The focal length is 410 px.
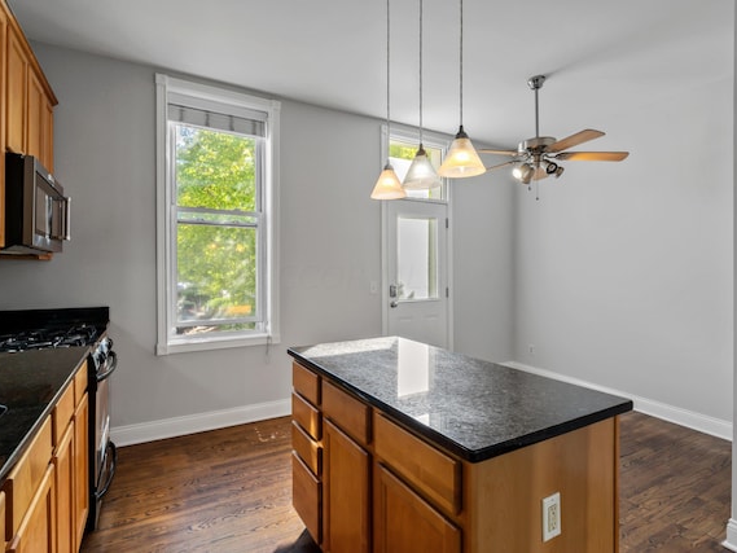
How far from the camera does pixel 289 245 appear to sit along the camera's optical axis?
3.67 metres

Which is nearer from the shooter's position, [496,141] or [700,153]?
[700,153]

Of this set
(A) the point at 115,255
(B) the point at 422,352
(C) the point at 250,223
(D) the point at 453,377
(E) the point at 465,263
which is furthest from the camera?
(E) the point at 465,263

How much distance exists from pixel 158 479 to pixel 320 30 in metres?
3.02

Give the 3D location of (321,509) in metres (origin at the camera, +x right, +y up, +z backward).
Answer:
(-0.21, -1.02, -1.79)

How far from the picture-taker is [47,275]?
2746mm

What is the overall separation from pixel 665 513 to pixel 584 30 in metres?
2.93

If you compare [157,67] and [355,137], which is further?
[355,137]

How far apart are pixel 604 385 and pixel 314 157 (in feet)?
12.1

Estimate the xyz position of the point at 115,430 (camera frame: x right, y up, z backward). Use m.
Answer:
(-1.85, -1.13, -2.98)

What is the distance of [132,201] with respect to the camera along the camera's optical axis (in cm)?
303

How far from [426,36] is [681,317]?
3.16 m

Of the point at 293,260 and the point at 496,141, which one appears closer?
the point at 293,260

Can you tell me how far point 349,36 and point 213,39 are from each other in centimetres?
91

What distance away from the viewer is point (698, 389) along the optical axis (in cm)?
353

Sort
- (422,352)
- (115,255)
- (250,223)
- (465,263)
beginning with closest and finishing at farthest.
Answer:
(422,352), (115,255), (250,223), (465,263)

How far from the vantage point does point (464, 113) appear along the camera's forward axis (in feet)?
13.4

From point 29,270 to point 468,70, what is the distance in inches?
136

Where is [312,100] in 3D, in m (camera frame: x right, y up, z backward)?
(-0.50, 1.57, -3.66)

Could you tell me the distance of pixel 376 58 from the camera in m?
2.99

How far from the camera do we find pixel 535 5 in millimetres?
2445

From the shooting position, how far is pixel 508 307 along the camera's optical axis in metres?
5.23

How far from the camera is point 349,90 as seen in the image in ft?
11.4
